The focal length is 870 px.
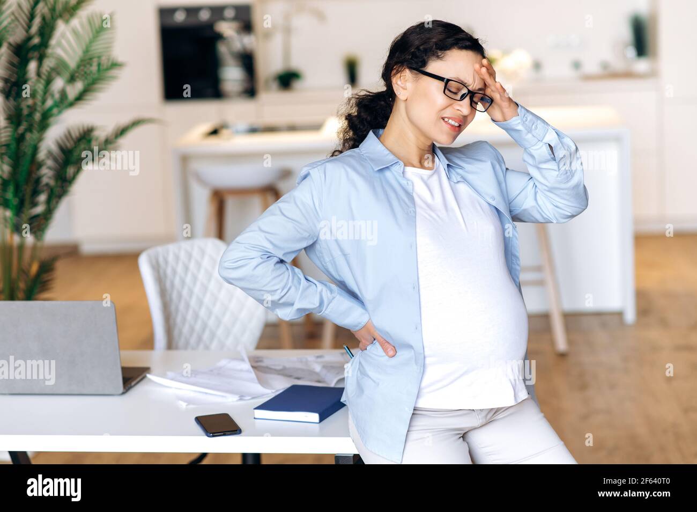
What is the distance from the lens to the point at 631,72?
6.80 metres

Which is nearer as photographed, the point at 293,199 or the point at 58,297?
the point at 293,199

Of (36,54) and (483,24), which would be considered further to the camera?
(483,24)

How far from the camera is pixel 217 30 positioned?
260 inches

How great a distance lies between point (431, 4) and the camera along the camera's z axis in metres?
6.98

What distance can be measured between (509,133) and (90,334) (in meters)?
0.99

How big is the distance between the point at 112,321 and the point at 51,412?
24 centimetres

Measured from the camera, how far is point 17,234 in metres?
3.89

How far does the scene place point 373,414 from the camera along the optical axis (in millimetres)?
1640

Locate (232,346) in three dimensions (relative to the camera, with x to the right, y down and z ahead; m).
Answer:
(-0.36, 0.28, 2.71)

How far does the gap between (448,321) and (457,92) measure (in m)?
0.44

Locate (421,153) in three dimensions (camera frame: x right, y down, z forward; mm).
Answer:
(152, -212, 1815)

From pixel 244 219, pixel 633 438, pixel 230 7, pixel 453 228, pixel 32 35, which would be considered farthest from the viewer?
pixel 230 7

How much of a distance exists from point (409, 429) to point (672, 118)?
5.59m

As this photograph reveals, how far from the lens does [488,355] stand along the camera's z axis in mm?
1645

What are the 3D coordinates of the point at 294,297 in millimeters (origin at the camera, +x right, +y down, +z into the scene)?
(-107, 82, 1725)

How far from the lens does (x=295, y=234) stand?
172 cm

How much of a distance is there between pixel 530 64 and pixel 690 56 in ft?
6.02

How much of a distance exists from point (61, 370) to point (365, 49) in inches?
222

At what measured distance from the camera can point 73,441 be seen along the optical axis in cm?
175

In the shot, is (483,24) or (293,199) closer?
(293,199)

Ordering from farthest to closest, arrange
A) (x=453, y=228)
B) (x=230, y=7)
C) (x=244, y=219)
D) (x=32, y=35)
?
1. (x=230, y=7)
2. (x=244, y=219)
3. (x=32, y=35)
4. (x=453, y=228)

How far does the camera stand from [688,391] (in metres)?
3.66
